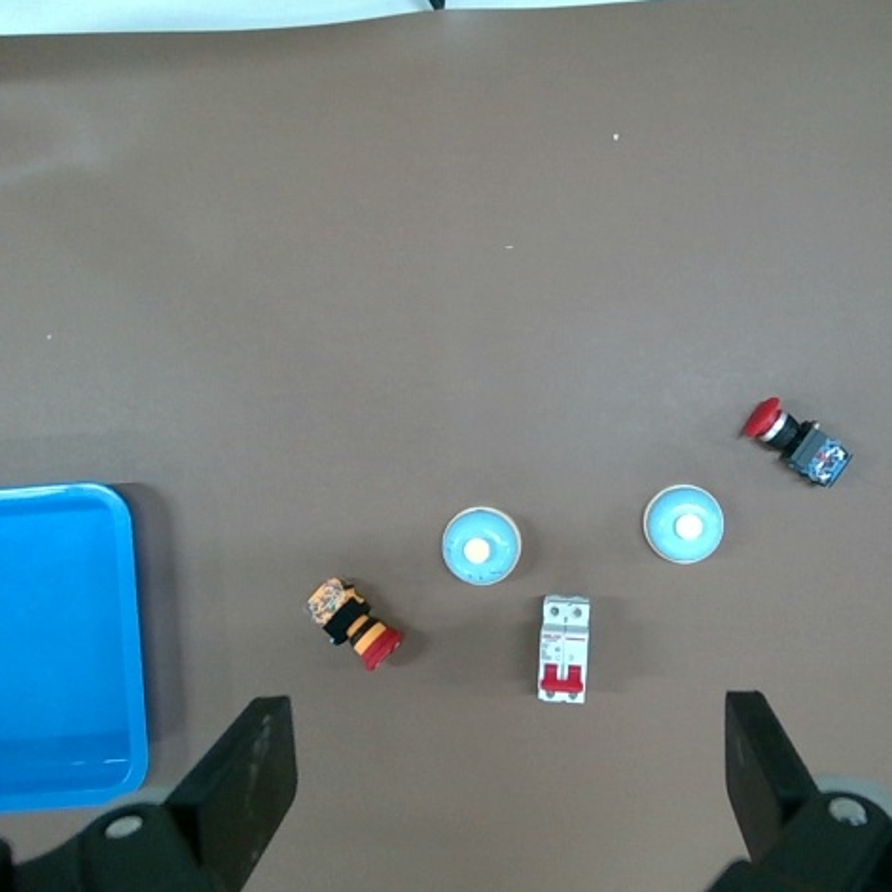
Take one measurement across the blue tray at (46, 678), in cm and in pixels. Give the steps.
Physical size: about 26.2 cm
Opposite edges: (47, 487), (47, 807)
Apparent size = 807 - 487 = 320 px
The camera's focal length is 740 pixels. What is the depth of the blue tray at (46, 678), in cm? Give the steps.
Depth = focal length * physical size / apparent size = 740 * 26.2 / 320 = 60.6 cm
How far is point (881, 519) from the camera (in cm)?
59.4
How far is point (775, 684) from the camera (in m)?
0.596
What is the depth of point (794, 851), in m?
0.096
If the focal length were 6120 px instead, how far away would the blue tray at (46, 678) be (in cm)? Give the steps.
Depth = focal length * physical size / apparent size = 6120 * 26.2 / 320 = 501.1 cm
